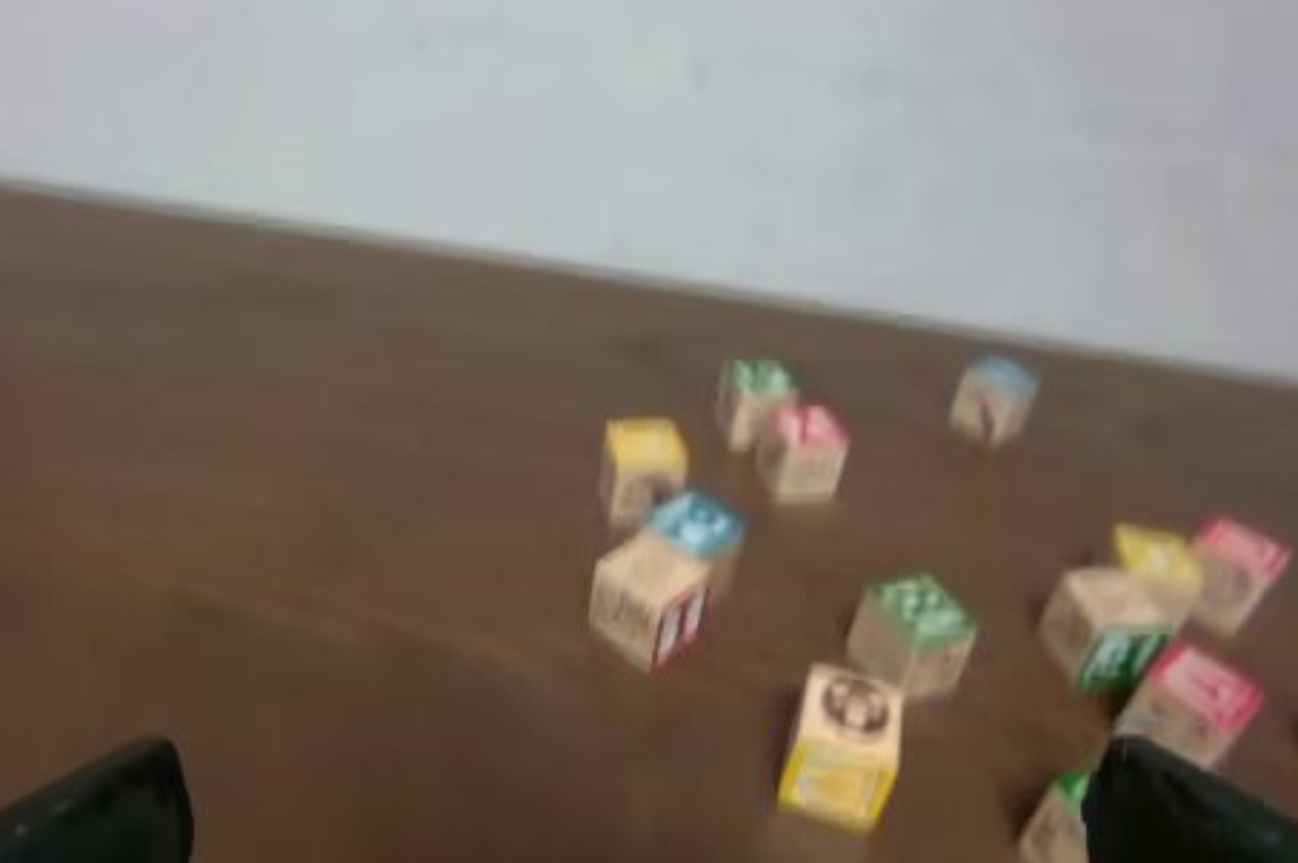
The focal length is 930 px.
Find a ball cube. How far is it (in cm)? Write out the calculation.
Pixel: (913, 635)
Edges: (861, 608), (963, 659)
Apparent size = √((963 − 861)² + (659 − 608)²) = 114 px
True size ≈ 3.8 cm
Depth = focal length × true size ÷ apparent size = 930 × 3.8 ÷ 114 = 31.0 cm
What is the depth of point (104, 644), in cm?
30.5
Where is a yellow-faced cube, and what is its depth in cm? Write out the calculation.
Pixel: (847, 721)
Edges: (828, 818), (863, 677)
Apparent size = √((863 − 828)² + (818 − 677)²) = 145 px
True size ≈ 4.4 cm
Depth = focal length × true size ÷ apparent size = 930 × 4.4 ÷ 145 = 28.2 cm
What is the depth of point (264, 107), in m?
0.58
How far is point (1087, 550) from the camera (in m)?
0.42
